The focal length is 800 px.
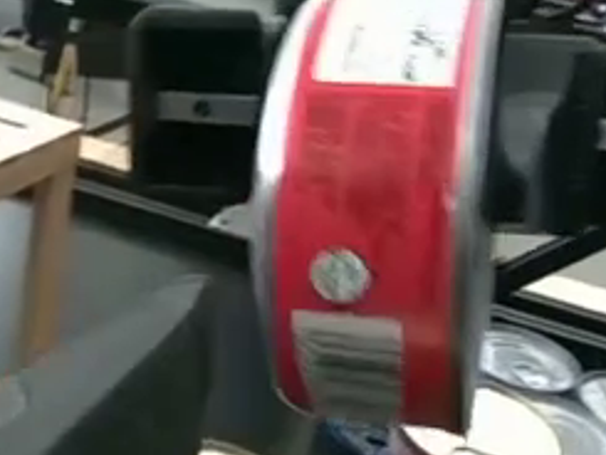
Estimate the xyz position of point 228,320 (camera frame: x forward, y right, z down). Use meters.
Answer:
(0.594, -0.053, 0.066)

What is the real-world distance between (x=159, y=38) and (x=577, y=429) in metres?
0.364

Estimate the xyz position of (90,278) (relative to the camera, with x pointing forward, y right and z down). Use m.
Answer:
(0.606, -0.156, 0.036)

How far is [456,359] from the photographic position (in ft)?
0.423

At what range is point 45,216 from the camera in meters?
0.397

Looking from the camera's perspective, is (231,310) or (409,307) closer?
(409,307)

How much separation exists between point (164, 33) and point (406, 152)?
0.475 feet

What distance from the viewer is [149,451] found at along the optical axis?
0.083 meters

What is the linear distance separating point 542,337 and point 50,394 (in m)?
0.570

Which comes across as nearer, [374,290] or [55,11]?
[374,290]

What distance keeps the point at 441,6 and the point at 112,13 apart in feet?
3.151

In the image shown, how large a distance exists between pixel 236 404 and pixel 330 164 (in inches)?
15.54

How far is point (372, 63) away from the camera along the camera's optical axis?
131 millimetres

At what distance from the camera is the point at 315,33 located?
137mm

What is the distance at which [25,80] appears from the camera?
3.653 m

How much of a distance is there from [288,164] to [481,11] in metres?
0.043

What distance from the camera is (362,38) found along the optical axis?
0.135m

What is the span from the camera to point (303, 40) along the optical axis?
13.7 cm

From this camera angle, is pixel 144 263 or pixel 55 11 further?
pixel 55 11

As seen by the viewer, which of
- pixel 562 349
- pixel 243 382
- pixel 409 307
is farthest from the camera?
pixel 562 349

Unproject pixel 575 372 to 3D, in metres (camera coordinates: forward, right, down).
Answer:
(0.560, 0.192, 0.101)

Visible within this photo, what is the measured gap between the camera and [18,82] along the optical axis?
359.1 centimetres

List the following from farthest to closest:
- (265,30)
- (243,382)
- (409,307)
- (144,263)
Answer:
(144,263), (243,382), (265,30), (409,307)
